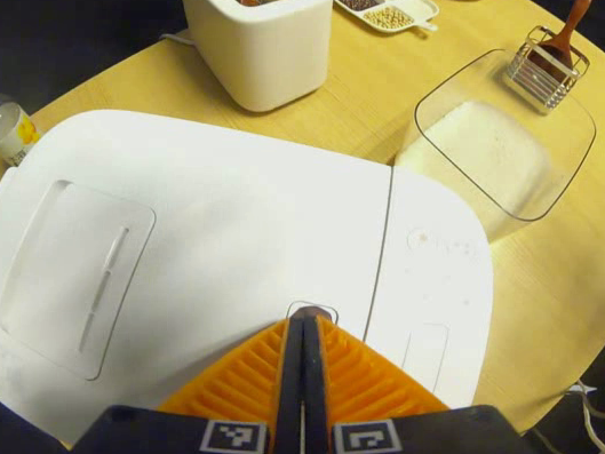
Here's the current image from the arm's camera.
Say the depth of the white rice cooker at (204, 224). (Unit: cm)
Answer: 17.1 cm
Depth to the white toaster at (255, 25), please. (Unit: cm)
Answer: 28.1 cm
If I drew a straight line from the white toaster at (255, 25) to the white rice cooker at (204, 224), how long would it be, in cm?
Answer: 23.1 cm
Camera distance of the wooden spoon at (580, 6), in cm?
Answer: 30.8 cm
Find the distance between the spot at pixel (337, 109) and the camera. (Unit: cm)
Answer: 42.3 cm
I need to know if the spot at pixel (267, 281) is closer than 7 cm to the camera. (yes/no)
Answer: no
the depth at the spot at pixel (477, 257), in cm?
Answer: 17.1 cm
